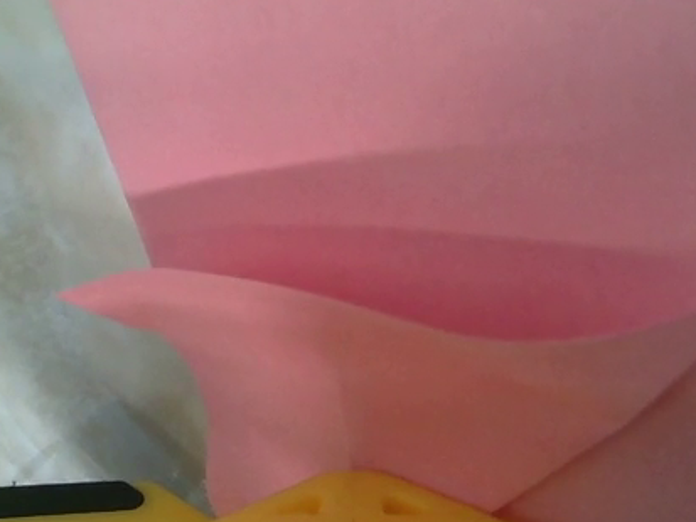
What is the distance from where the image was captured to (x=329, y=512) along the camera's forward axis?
7.7cm

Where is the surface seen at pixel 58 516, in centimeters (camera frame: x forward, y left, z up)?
(11.1, 4.8, -4.3)

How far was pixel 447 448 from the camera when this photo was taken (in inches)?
3.00

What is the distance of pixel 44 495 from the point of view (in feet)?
0.376

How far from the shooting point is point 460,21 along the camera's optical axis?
55mm

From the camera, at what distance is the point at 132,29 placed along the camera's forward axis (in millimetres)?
87

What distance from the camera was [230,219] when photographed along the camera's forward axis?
0.087 metres

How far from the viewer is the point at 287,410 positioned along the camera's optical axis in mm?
92

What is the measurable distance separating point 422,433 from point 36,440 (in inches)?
6.16

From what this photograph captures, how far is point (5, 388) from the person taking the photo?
194 millimetres

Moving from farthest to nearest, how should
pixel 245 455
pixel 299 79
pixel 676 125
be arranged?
pixel 245 455 → pixel 299 79 → pixel 676 125

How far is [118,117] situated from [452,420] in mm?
64

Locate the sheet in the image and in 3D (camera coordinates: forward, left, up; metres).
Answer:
(487, 46), at (0.054, -0.012, 0.018)

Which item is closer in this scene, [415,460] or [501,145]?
[501,145]

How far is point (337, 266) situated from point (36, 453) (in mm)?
166

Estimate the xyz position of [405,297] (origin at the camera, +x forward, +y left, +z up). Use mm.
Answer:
(72, -6, -4)

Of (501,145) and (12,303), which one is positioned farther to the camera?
(12,303)

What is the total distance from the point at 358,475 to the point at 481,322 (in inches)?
1.29
